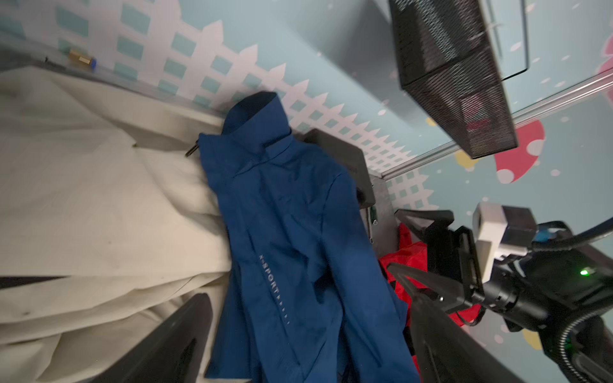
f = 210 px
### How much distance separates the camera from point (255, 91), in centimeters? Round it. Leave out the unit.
44

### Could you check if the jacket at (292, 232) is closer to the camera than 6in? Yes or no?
no

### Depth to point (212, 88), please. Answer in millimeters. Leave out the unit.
420

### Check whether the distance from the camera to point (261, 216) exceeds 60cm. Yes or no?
no

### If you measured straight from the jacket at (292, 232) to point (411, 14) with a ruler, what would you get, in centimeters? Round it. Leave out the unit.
32

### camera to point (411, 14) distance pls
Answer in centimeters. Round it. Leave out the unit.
26

